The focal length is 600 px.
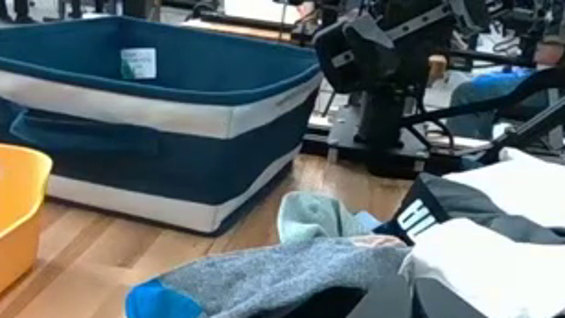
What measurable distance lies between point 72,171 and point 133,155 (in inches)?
2.78

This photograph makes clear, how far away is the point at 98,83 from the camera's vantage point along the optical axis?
1.577 feet

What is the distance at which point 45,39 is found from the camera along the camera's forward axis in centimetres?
68.3

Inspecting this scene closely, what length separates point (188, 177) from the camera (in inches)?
19.89

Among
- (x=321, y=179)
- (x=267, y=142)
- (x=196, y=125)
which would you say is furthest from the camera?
(x=321, y=179)

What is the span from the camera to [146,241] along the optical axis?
20.67 inches

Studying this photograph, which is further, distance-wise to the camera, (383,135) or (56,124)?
(383,135)

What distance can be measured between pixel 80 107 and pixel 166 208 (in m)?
0.108

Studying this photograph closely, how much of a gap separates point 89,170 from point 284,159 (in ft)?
0.646

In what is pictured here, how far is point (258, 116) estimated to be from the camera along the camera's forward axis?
1.703 feet

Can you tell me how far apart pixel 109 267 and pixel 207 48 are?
1.237ft

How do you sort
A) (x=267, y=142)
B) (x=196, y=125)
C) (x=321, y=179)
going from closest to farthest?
(x=196, y=125)
(x=267, y=142)
(x=321, y=179)

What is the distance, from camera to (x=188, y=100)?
18.39 inches

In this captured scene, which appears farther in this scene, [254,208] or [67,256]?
[254,208]

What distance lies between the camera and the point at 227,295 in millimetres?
350

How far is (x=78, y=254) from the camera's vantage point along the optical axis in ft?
1.626

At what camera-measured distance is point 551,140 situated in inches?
30.79

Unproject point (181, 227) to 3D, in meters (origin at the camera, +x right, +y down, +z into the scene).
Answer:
(-0.088, 0.061, 0.540)

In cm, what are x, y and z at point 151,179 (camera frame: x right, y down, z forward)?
(-10.8, 1.8, 51.9)

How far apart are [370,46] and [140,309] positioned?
1.063ft

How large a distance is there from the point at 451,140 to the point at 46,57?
0.496 m

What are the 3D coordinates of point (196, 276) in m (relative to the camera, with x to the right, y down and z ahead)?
(-0.052, 0.072, 0.366)
